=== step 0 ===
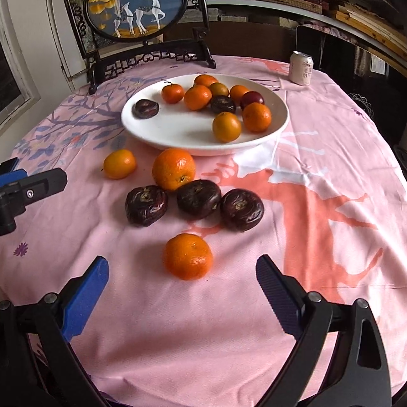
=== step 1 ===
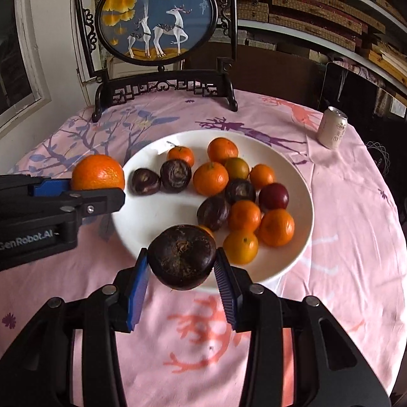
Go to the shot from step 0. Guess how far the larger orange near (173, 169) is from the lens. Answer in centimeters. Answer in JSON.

{"estimate_cm": 18.1}

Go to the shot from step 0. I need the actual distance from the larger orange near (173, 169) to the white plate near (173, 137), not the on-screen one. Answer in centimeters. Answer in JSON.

{"estimate_cm": 9.2}

